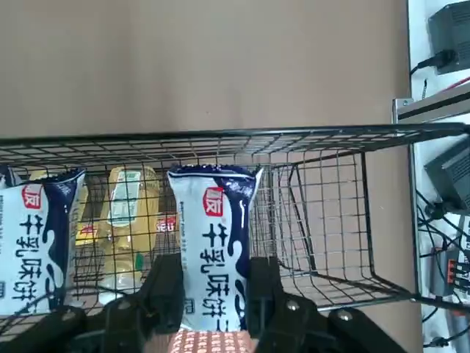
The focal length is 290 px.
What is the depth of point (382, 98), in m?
0.582
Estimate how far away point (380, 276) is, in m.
0.584
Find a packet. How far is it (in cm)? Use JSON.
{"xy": [214, 246], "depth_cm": 12.2}
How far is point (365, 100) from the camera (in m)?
0.578
